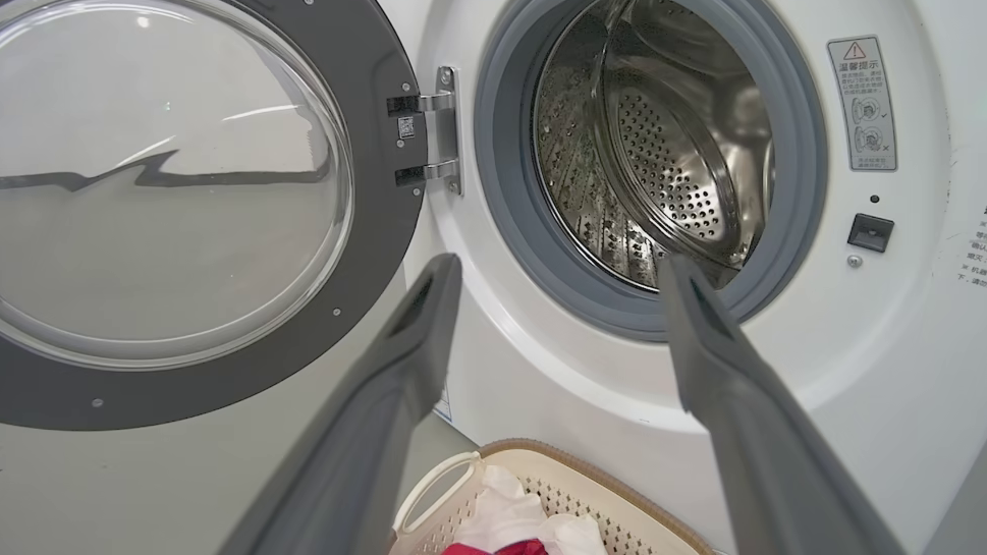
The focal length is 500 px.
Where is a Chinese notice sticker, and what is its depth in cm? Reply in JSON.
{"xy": [854, 52], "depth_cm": 30.8}
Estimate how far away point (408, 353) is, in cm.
8.6
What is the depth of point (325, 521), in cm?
6.0
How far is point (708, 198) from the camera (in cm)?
80.1
